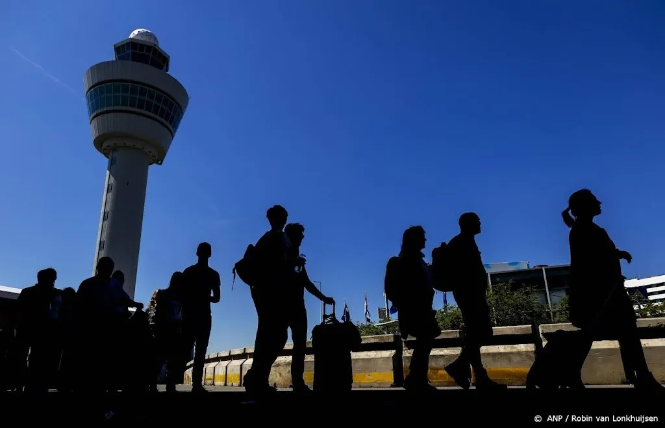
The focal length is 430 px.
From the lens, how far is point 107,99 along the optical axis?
152ft

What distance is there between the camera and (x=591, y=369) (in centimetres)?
590

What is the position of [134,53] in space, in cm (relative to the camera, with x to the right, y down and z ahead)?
(-2280, -1839, 4941)

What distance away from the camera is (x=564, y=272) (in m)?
66.9

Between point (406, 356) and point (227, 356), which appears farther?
point (227, 356)

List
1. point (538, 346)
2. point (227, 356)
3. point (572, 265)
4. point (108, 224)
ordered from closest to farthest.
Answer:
point (572, 265) < point (538, 346) < point (227, 356) < point (108, 224)

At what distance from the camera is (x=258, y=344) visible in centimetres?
435

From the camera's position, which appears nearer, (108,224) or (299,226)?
(299,226)

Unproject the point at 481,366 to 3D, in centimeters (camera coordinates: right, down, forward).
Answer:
(143, 146, 412)

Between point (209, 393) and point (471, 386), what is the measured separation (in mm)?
3546

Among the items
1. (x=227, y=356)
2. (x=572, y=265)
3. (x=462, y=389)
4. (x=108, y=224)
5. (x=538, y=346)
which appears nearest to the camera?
(x=572, y=265)

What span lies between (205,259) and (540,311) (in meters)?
50.4

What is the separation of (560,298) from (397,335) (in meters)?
66.6

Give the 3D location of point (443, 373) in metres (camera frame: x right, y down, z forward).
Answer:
(1.78, 2.57, 6.93)

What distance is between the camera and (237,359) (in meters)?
12.2

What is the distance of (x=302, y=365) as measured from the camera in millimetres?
4863

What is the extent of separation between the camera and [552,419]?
2385 mm

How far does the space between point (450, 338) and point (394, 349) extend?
1.09 m

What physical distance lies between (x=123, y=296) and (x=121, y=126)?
150ft

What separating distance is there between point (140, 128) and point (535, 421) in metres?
49.2

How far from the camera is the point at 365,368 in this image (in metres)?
7.75

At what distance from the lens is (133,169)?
4469 centimetres

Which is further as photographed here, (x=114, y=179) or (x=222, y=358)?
(x=114, y=179)
